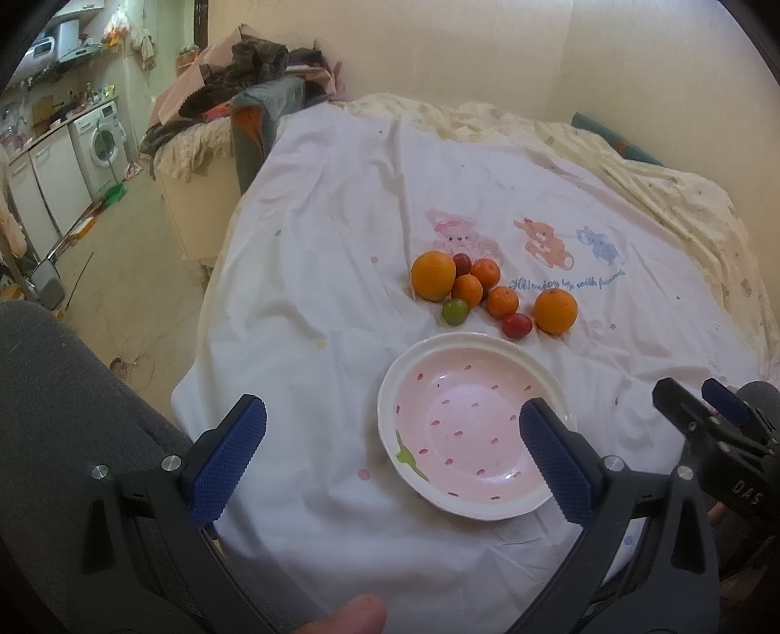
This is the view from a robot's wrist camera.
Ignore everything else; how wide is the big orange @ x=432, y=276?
5.4 cm
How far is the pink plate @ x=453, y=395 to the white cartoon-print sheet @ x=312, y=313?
16.7 cm
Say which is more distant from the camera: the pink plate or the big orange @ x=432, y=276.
The big orange
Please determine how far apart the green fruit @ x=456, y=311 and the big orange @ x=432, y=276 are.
5.2 cm
